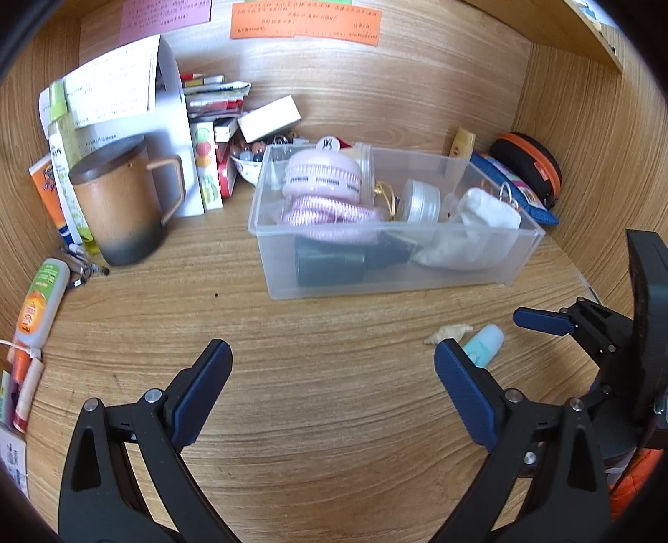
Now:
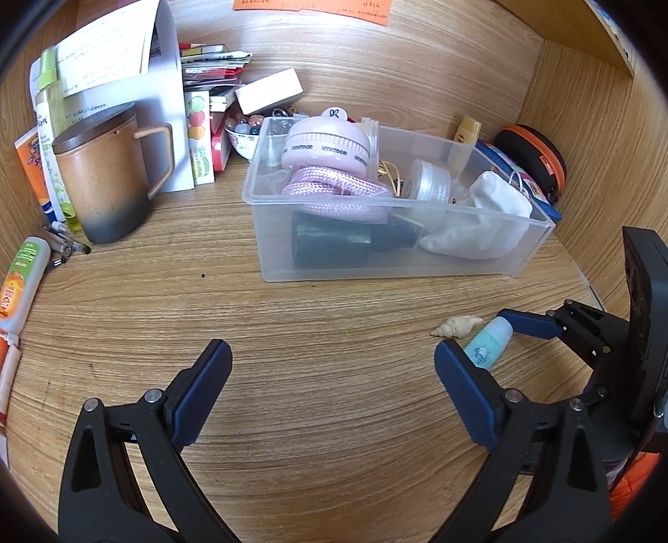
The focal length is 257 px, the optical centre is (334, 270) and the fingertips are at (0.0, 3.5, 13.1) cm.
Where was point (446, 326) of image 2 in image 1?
[437, 335]
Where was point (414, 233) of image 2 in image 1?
[406, 251]
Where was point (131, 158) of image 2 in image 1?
[145, 189]
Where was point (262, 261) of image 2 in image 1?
[268, 282]
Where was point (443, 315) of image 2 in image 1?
[435, 325]
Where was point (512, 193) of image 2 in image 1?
[498, 206]
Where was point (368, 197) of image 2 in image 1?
[359, 223]
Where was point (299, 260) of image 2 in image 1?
[301, 279]
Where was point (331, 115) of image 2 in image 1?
[325, 145]
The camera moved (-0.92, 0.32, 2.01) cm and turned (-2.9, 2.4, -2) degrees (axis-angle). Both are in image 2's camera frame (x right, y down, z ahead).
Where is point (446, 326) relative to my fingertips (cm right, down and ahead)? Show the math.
Same point in image 1: (437, 335)
Lens distortion: small
With the camera's turn undone = (437, 335) rotated by (2.9, -2.4, 2) degrees = (422, 324)
Parallax in x = 422 - 446 = -24 px
Pixels from centre = 422 - 334 = 88 px
Depth = (focal length · move right - pixels from centre · move ahead) / parallax = (257 · (-0.92) - 88 · 2.01) / (-24) = (-236.44 - 176.88) / (-24) = -413.32 / (-24) = 17.2 cm
Right of the camera ≈ 8.2 cm
Down from the camera ≈ 4.1 cm
From the fingertips = (right, down, depth) - fingertips = (8.2, 4.1, 17.2) - (0.0, 3.5, 13.1) = (8.2, 0.6, 4.1) cm
Would closing now pinch that exact spot? no
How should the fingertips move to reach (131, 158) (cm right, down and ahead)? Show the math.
Same point in image 1: (145, 189)
Lens distortion: too large to triangulate
Estimated depth ≈ 15.2 cm
Right of the camera ≈ -17.2 cm
Down from the camera ≈ -9.5 cm
From the fingertips = (right, down, depth) - fingertips = (-17.2, -9.5, 15.2) - (0.0, 3.5, 13.1) = (-17.2, -13.0, 2.1) cm
Would closing now pinch that exact spot? no
